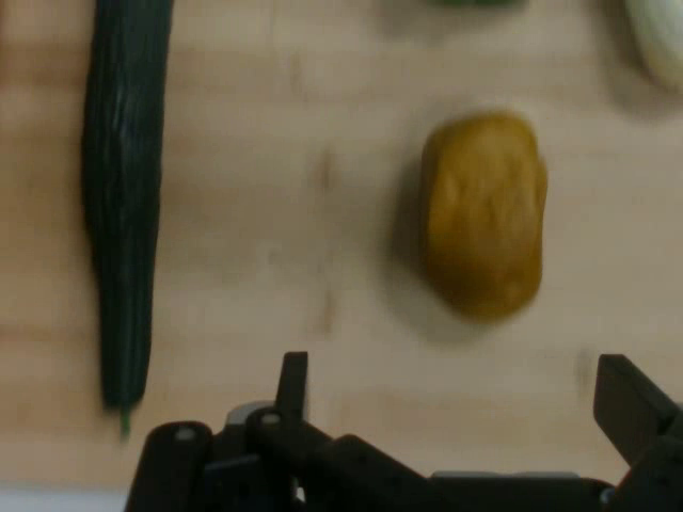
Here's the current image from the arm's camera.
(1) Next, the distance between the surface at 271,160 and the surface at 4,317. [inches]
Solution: approximately 5.8 in
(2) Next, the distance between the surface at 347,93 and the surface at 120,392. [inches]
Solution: approximately 7.1 in
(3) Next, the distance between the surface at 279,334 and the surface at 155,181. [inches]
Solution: approximately 3.7 in
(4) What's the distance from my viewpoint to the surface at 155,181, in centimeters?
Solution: approximately 30.8 cm
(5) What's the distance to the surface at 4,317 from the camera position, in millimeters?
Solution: approximately 310 mm
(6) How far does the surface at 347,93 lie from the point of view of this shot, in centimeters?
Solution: approximately 32.7 cm
